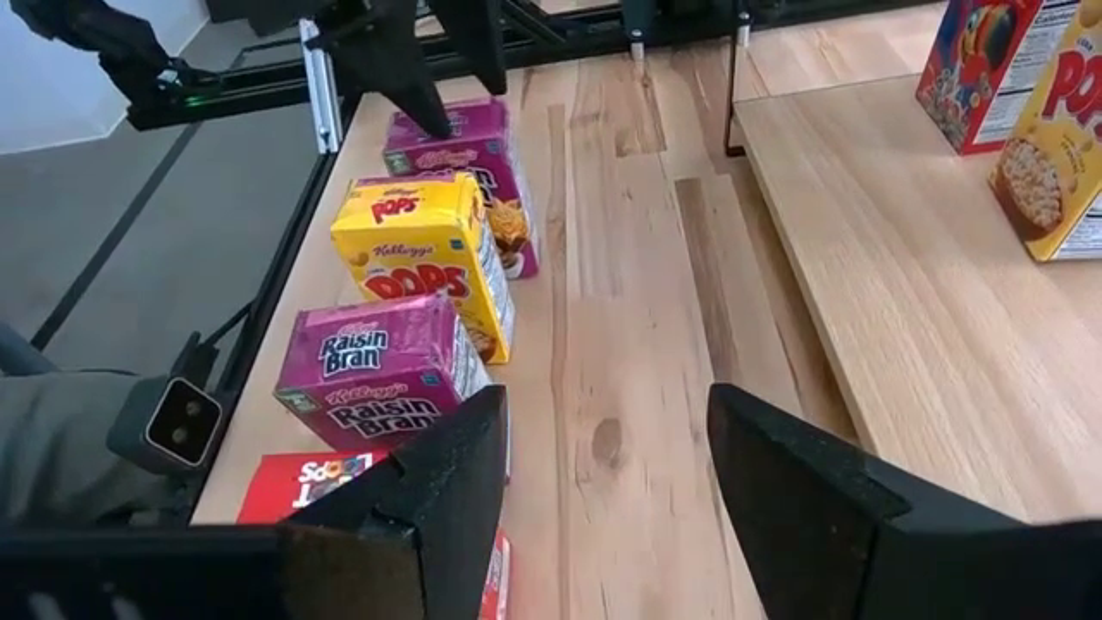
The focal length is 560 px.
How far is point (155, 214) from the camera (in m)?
2.108
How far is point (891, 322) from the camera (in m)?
0.287
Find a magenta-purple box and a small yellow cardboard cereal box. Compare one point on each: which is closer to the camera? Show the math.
Magenta-purple box: at (384, 369), depth ≈ 22.1 cm
Small yellow cardboard cereal box: at (1046, 174), depth ≈ 28.2 cm
Comparison: 22.1 < 28.2
Closer: magenta-purple box
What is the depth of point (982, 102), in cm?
32.7
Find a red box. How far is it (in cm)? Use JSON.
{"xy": [996, 37], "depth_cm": 31.0}
